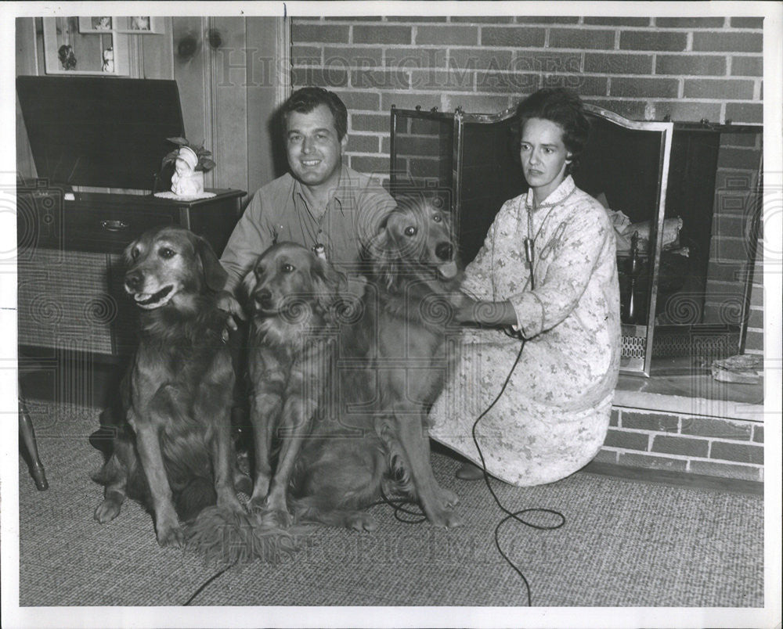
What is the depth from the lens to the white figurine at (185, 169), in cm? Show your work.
Edges: (189, 147), (186, 197)
Real span parallel to the image plane ≈ 17.3 cm
Span in pixels = √((189 - 186)² + (197 - 147)²) = 50 px
Focal length ≈ 750 px
Depth = focal length · real span / span in pixels = 750 · 17.3 / 50 = 259.5 cm
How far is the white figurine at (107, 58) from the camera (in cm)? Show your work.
Edges: (108, 48), (108, 73)
Real span parallel to the image plane ≈ 8.9 cm
Span in pixels = 73 - 48 = 25 px
Depth = focal length · real span / span in pixels = 750 · 8.9 / 25 = 267.0 cm
